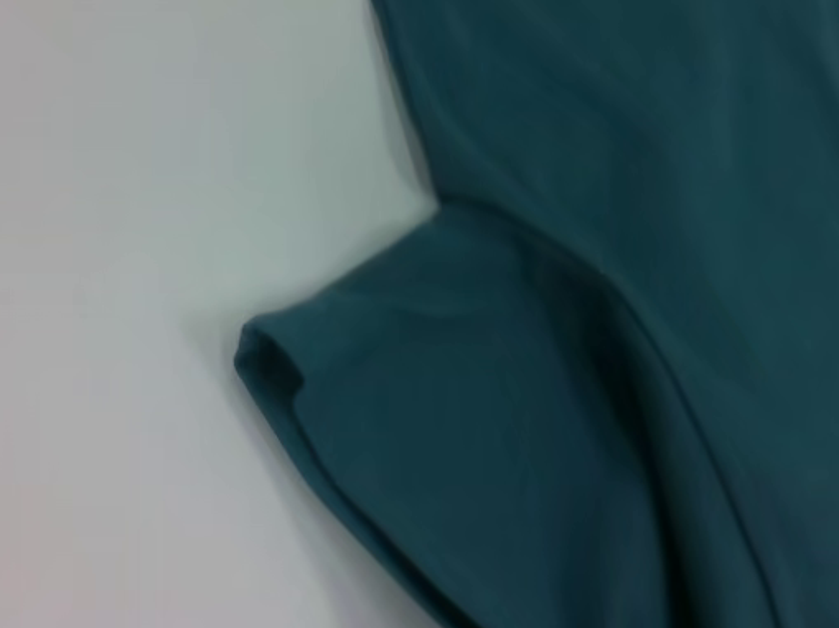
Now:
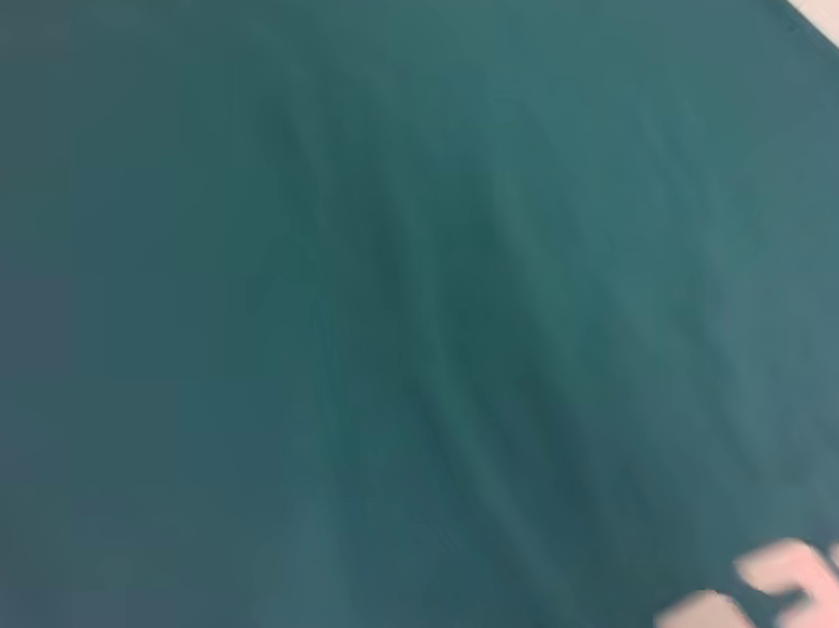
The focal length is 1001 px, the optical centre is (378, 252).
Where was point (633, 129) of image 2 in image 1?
out of view
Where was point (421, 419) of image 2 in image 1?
[799, 74]
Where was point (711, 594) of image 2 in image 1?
out of view
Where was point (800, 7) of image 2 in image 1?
out of view
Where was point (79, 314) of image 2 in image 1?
out of view
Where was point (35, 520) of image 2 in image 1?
[463, 11]
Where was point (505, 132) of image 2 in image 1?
out of view
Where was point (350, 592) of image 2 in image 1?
[735, 169]
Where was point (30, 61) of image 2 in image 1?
out of view
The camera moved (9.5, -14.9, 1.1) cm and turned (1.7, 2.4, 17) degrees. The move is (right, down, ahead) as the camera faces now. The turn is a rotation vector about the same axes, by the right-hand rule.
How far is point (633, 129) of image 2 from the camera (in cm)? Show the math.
Match in image 1: out of view, so can't triangulate
Depth: about 48.2 cm
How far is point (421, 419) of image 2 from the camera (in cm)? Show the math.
Match in image 1: (799, 74)
Lens distortion: small
With the camera's turn undone = (799, 74) rotated by (-1.7, -2.4, -17) degrees = (684, 0)
Disparity in y = 0 - 419 = -419 px
Pixels from centre = 0 - 252 = -252 px
Depth = (focal length * move down - pixels from centre * move ahead) / disparity = (1001 * (-14.9) - (-252) * 1.1) / (-419) = (-14914.9 - (-277.2)) / (-419) = -14637.7 / (-419) = 34.9 cm
